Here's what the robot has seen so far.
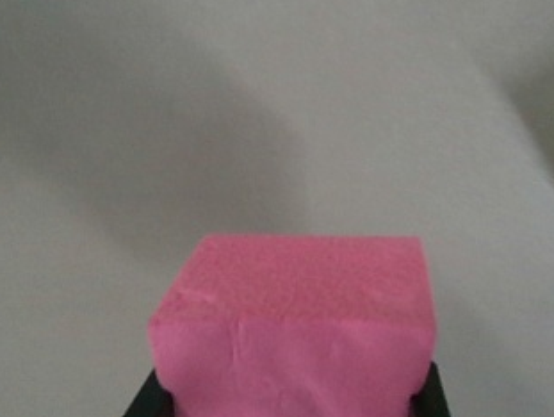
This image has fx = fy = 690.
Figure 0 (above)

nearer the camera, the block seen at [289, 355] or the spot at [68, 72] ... the block seen at [289, 355]
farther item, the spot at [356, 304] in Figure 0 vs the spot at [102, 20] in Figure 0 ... the spot at [102, 20] in Figure 0
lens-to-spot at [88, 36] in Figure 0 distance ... 286 millimeters
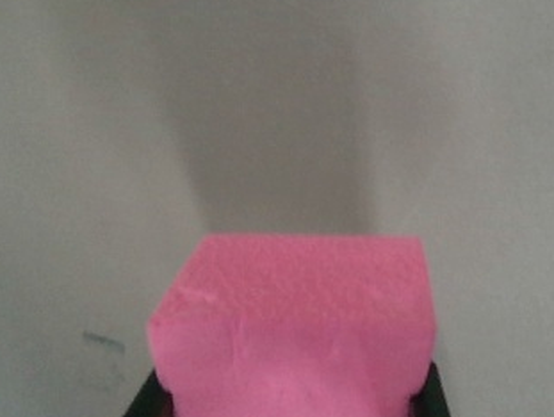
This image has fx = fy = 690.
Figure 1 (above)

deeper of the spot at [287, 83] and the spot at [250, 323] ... the spot at [287, 83]
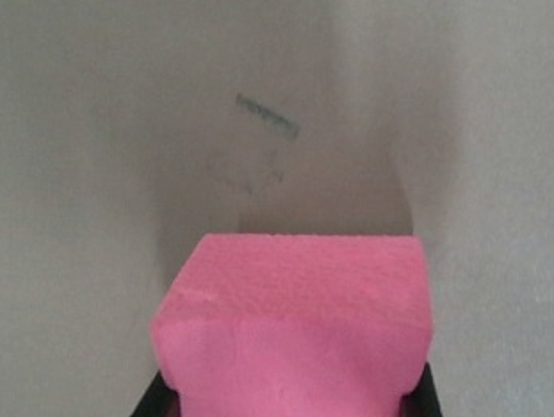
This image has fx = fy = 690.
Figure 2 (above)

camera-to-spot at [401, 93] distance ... 185 millimeters
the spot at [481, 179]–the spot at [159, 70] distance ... 95 millimeters
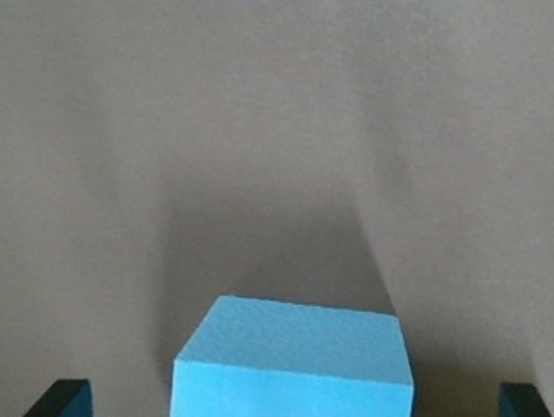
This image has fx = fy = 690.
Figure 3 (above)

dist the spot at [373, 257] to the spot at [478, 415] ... 65 millimeters
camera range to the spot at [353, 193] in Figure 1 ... 265 millimeters
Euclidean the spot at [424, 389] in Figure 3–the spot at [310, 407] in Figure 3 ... 74 millimeters
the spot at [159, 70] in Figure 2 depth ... 194 millimeters
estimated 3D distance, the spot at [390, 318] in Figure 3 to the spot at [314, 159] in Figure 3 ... 57 millimeters
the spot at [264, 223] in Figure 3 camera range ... 227 millimeters
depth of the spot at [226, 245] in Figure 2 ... 172 millimeters
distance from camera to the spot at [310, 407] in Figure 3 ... 171 millimeters
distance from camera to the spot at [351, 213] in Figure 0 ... 290 millimeters
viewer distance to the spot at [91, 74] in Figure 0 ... 290 millimeters
